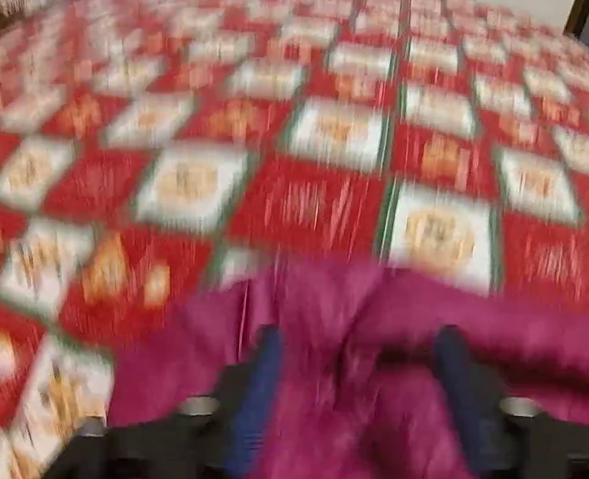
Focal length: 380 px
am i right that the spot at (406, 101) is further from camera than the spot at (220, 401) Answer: Yep
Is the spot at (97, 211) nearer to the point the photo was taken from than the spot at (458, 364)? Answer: Nope
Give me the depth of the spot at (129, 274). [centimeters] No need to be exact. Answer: 23
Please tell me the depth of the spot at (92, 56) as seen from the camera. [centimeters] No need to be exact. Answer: 48
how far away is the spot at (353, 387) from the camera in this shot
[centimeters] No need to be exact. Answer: 17
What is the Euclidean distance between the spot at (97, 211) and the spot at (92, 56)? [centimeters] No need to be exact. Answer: 38
